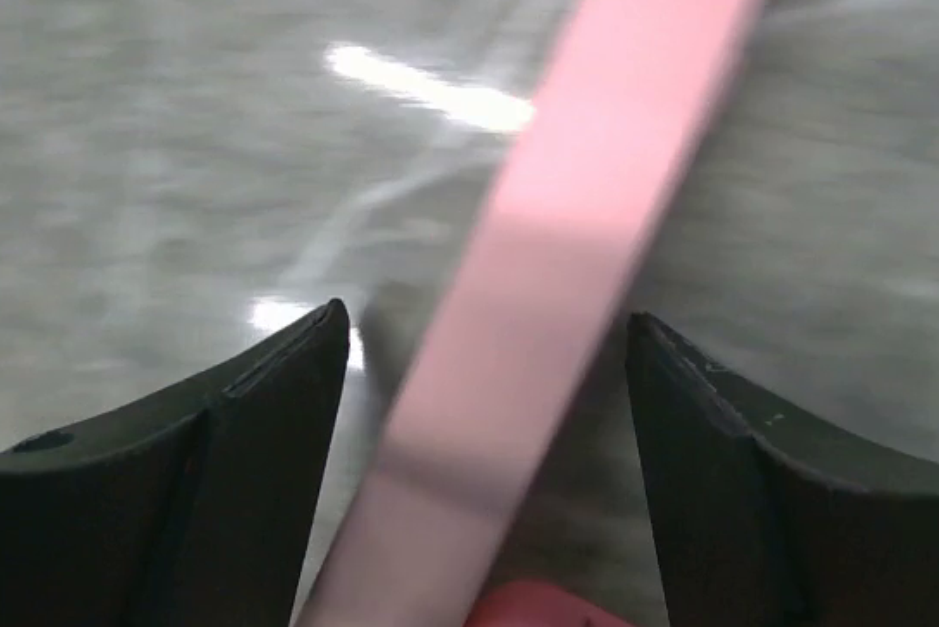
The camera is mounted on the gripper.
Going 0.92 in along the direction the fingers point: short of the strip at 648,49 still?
No
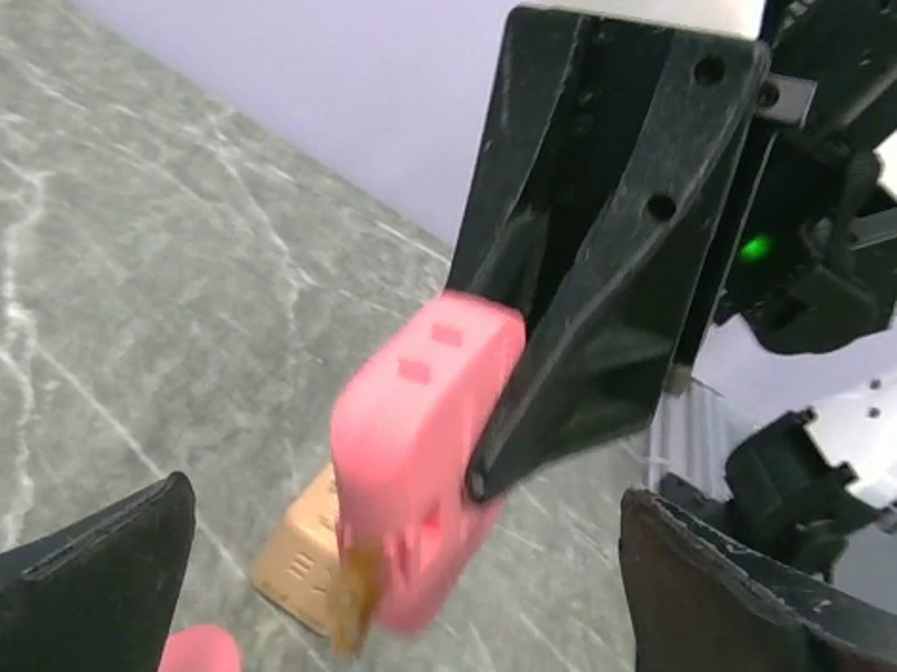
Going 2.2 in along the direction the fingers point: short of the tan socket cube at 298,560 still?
Yes
